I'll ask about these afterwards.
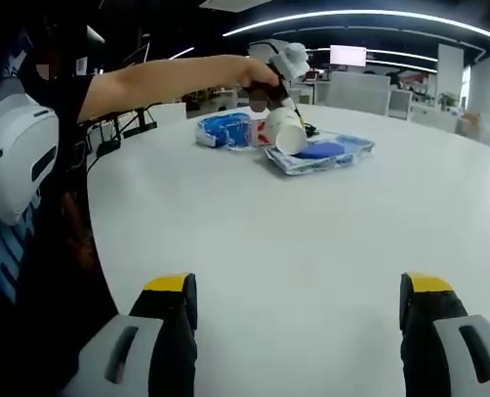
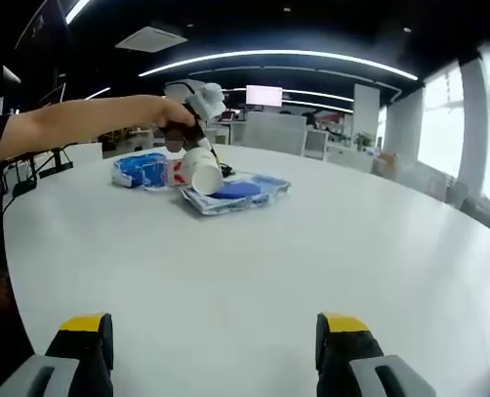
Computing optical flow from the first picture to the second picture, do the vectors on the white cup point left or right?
left
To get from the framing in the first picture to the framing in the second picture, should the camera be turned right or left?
right
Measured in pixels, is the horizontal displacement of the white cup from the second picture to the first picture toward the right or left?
right
